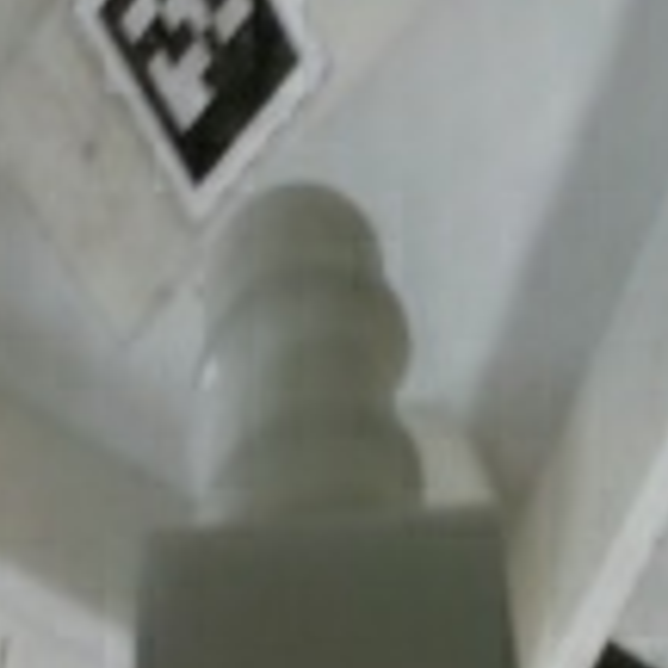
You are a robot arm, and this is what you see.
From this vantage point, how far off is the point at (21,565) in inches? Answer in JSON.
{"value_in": 7}

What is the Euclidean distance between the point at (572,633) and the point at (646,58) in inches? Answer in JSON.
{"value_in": 2}

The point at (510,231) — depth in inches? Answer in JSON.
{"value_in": 7}

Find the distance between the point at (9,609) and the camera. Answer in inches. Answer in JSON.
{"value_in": 7}

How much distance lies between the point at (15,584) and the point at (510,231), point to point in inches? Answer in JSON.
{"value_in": 4}

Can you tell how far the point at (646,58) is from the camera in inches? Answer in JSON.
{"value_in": 7}

